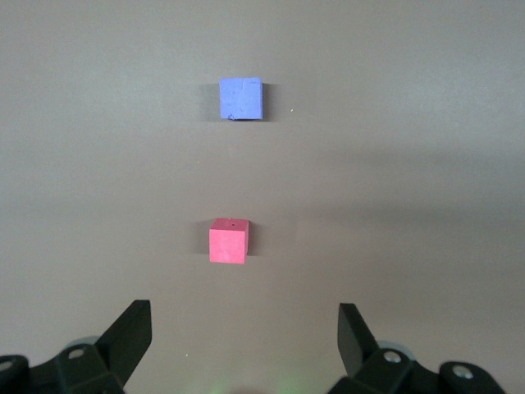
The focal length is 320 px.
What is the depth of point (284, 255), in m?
0.59
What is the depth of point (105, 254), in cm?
61.1
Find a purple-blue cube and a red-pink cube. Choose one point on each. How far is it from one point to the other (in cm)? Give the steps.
Purple-blue cube: pixel (241, 93), depth ≈ 47.2 cm
Red-pink cube: pixel (228, 233), depth ≈ 52.8 cm
Difference in the image plane ≈ 21.4 cm
Depth difference = 52.8 - 47.2 = 5.6 cm
Total distance = sqrt(difference in the image plane^2 + depth difference^2) = sqrt(21.4^2 + 5.6^2) = 22.1 cm
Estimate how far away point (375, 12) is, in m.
0.49
